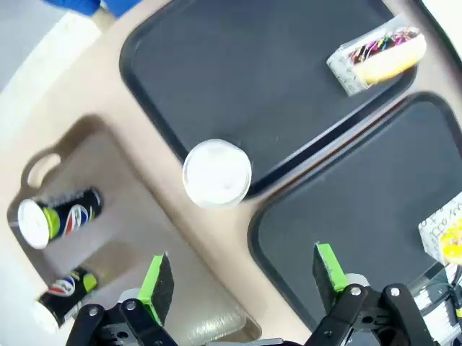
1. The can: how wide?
5.1 cm
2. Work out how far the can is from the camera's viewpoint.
19.1 cm
